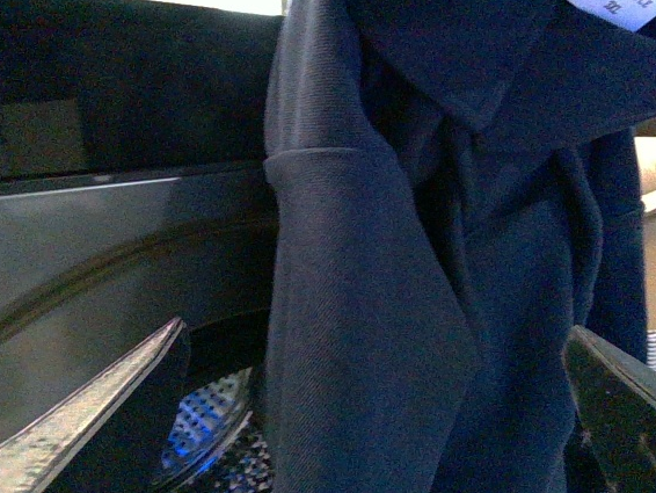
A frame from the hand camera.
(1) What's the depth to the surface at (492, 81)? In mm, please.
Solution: about 147mm
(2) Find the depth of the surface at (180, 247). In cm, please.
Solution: about 22.3cm
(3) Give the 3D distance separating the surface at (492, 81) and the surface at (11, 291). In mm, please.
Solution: about 193mm
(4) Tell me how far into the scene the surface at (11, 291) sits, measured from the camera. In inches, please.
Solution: about 7.1in
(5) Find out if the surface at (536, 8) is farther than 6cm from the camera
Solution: yes
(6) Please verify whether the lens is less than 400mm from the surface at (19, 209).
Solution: yes
